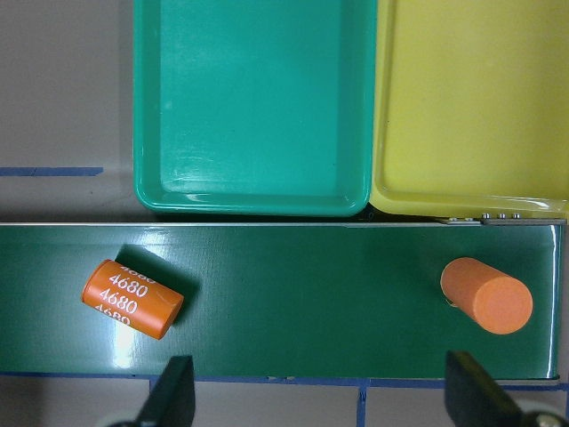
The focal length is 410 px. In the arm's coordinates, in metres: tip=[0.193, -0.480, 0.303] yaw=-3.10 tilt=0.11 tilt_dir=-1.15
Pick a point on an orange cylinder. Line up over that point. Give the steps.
Orange cylinder: pixel (117, 291)
Spot straight below the gripper: (309, 270)
Error right in the picture ≈ -0.177 m
Error up in the picture ≈ -0.012 m
Picture right, in the arm's axes = (cos(yaw), sin(yaw)) = (cos(-3.10), sin(-3.10)) = (-0.999, -0.042)
Picture up, in the arm's axes = (-sin(yaw), cos(yaw)) = (0.042, -0.999)
Move = error right × picture right + error up × picture up = -0.177 × (-0.999, -0.042) + (-0.012) × (0.042, -0.999) = (0.176, 0.019) m
New position = tip + move = (0.193, -0.480) + (0.176, 0.019) = (0.369, -0.461) m
Distance to move = √(0.176² + 0.019²) = 0.177 m
Lined up before moving (within 0.02 m)? 0.177 ≥ 0.02, so no
